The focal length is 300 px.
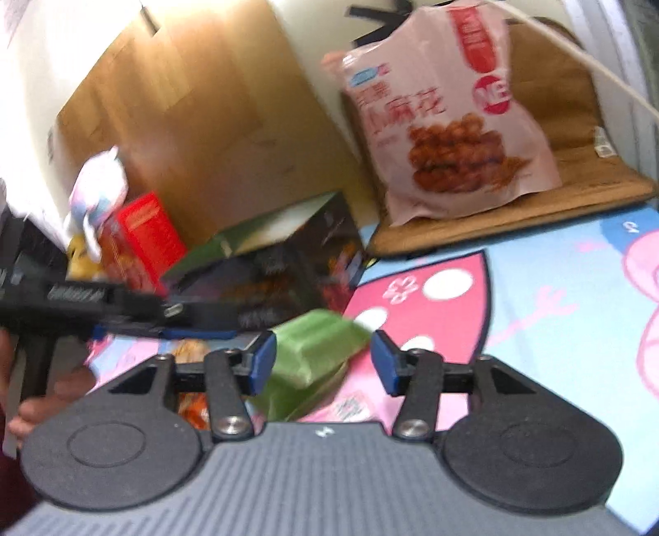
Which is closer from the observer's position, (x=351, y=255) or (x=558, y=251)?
(x=558, y=251)

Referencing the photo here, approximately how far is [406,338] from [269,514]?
0.176 m

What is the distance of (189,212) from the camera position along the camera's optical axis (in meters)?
0.540

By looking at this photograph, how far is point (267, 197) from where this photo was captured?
0.485 meters

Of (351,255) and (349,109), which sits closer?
(351,255)

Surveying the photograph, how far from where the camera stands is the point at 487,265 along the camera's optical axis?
222mm

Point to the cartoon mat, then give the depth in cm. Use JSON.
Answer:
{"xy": [536, 289], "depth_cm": 17.4}

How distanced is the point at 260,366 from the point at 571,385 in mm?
148

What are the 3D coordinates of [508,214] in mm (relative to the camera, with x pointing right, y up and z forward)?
(182, 48, 256)

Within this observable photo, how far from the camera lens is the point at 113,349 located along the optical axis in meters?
0.428

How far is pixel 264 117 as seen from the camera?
1.325 feet

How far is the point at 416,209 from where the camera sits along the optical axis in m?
0.345

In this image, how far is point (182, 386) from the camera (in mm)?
81

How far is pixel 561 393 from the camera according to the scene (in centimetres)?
10.7

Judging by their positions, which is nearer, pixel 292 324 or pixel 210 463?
pixel 210 463

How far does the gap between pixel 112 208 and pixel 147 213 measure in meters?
0.094

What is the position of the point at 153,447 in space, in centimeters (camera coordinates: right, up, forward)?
(-3.2, -3.5, 4.4)

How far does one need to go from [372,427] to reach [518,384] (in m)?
0.044
